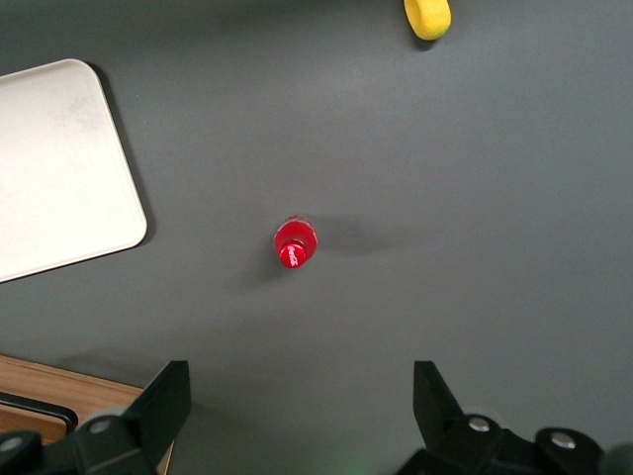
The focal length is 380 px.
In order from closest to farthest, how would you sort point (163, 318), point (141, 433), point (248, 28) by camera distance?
point (141, 433), point (248, 28), point (163, 318)

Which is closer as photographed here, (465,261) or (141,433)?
(141,433)

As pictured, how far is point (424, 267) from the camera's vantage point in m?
0.592

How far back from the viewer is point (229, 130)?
552 millimetres

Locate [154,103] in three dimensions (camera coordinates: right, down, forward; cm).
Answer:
(-23.8, -19.3, 54.2)

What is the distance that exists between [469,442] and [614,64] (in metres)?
0.688

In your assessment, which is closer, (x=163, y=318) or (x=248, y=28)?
(x=248, y=28)

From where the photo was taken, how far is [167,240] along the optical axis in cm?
57.2

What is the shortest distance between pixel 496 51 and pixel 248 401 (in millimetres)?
654

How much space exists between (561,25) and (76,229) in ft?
2.532

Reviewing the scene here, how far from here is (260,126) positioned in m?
0.553

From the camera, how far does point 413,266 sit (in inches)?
23.29

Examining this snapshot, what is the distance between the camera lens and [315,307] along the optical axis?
1.953 ft

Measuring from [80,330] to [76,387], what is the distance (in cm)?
8.4

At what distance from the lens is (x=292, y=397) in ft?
2.019

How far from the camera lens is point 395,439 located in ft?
2.075

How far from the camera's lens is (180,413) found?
0.134 metres

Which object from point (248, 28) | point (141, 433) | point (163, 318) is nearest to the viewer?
point (141, 433)

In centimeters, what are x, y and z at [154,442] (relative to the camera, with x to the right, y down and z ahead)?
(-5.0, 6.1, 11.3)

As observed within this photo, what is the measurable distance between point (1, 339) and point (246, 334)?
1.238 ft

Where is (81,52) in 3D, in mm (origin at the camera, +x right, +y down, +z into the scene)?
(-336, -260, 529)

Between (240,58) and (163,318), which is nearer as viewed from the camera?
(240,58)

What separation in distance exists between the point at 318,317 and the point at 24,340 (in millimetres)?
459
